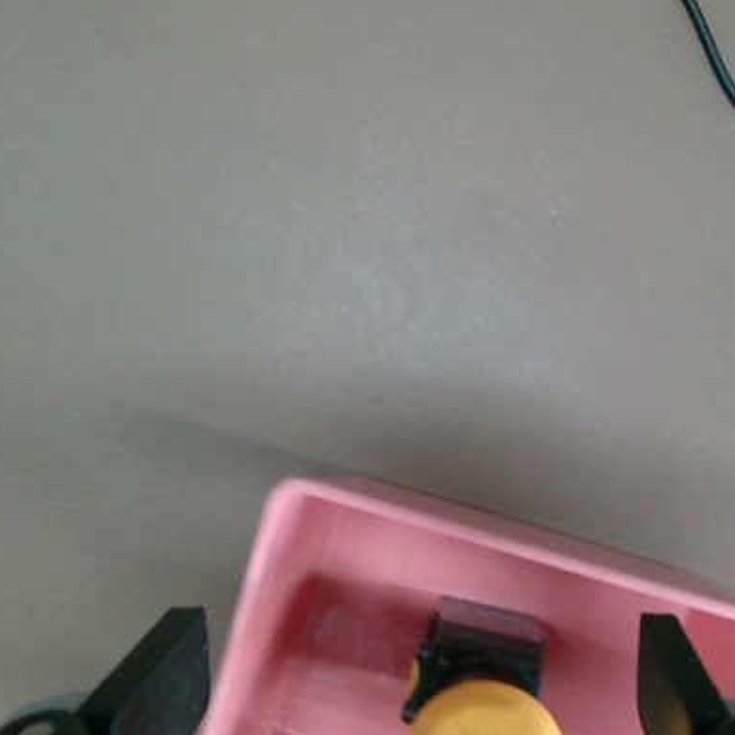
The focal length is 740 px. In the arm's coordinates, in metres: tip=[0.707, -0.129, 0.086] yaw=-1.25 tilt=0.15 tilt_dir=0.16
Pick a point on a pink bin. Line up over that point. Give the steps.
Pink bin: at (357, 555)
Going straight down, the gripper lands at: (438, 548)
Gap right in the image ≈ -0.028 m
Gap up in the image ≈ -0.001 m
Image right, in the arm's axes = (cos(yaw), sin(yaw)) = (cos(-1.25), sin(-1.25)) = (0.315, -0.949)
Image up, in the arm's axes = (-sin(yaw), cos(yaw)) = (0.949, 0.315)
Move = gap right × image right + gap up × image up = -0.028 × (0.315, -0.949) + (-0.001) × (0.949, 0.315) = (-0.010, 0.026) m
Goal = tip + move = (0.707, -0.129) + (-0.010, 0.026) = (0.697, -0.103) m
Length of the move = √((-0.010)² + 0.026²) = 0.028 m
Already lined up (within 0.02 m)? 0.028 ≥ 0.02, so no
